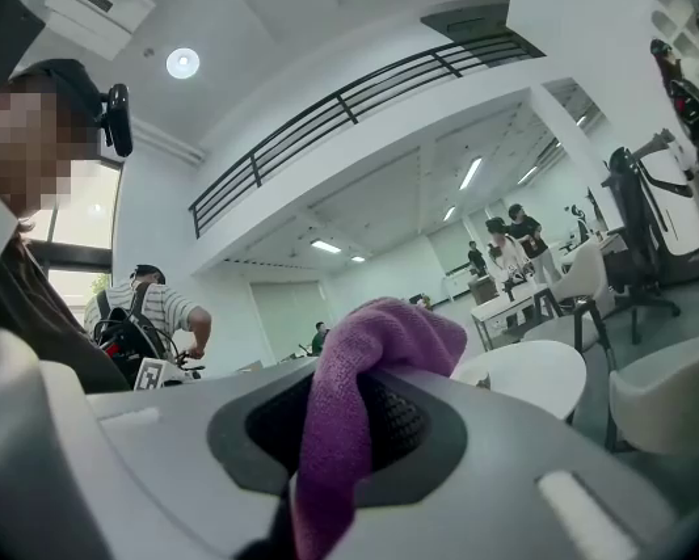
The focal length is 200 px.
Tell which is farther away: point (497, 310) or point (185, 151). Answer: Point (185, 151), it's more distant.
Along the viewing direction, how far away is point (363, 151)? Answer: Point (363, 151) sits about 1.78 meters away.
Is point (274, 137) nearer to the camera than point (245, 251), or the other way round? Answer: Point (274, 137), by the look of it.
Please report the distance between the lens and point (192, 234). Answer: It's about 2.81 meters away.
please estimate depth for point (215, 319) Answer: 2.79 meters or so.
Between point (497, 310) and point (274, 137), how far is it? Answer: Roughly 3.40 meters.
